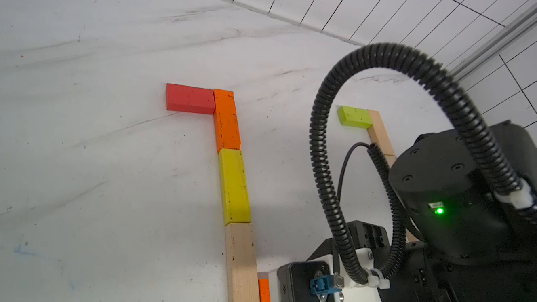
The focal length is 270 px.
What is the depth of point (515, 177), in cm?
13.1
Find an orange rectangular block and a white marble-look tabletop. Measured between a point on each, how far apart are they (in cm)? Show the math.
Orange rectangular block: pixel (226, 121), depth ~ 35.2 cm
White marble-look tabletop: pixel (15, 181), depth ~ 24.8 cm
Gap across the image ~ 19.6 cm
Depth gap = 35.2 - 24.8 = 10.4 cm
Distance = sqrt(gap across the image**2 + depth gap**2) = sqrt(19.6**2 + 10.4**2) = 22.2 cm
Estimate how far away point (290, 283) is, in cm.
18.6
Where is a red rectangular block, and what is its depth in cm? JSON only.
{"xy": [189, 98], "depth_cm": 34.7}
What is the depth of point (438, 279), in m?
0.198
